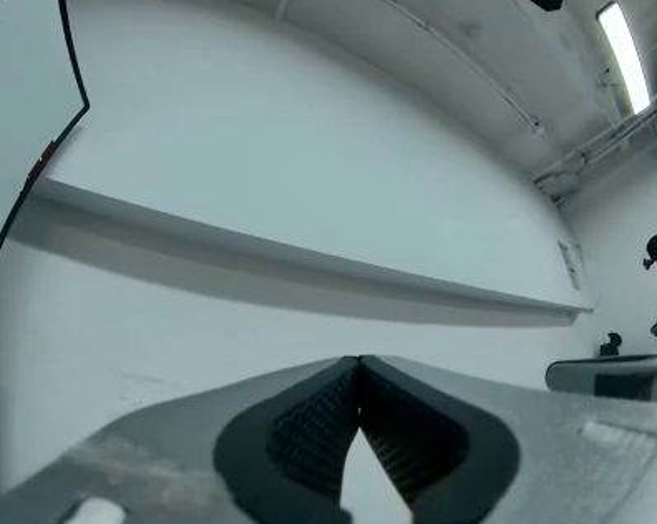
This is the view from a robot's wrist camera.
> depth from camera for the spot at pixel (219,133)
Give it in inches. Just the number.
28
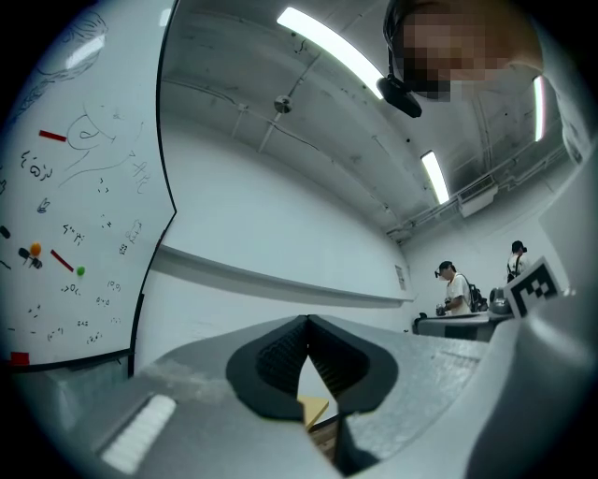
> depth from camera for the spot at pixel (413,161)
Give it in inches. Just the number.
70
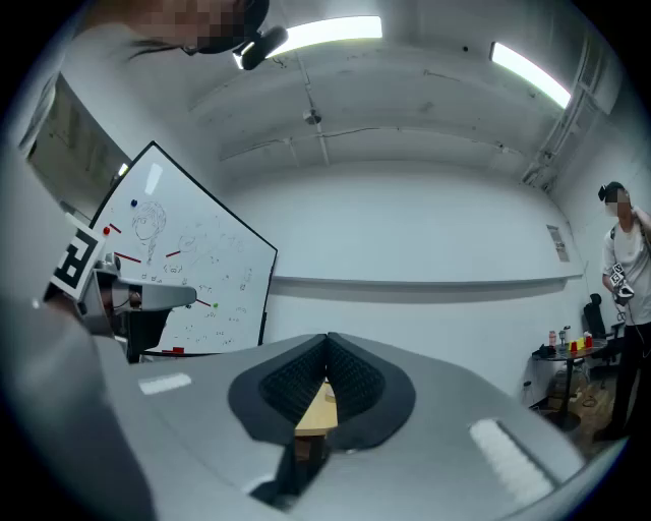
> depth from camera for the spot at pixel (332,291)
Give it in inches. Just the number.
52
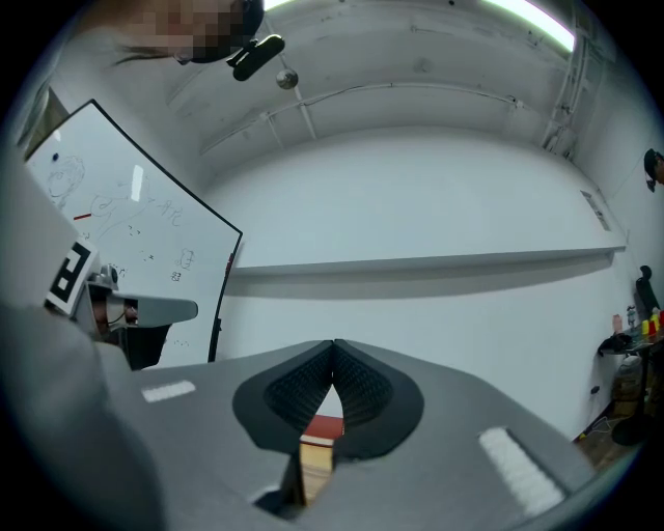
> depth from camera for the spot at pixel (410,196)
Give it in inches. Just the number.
32
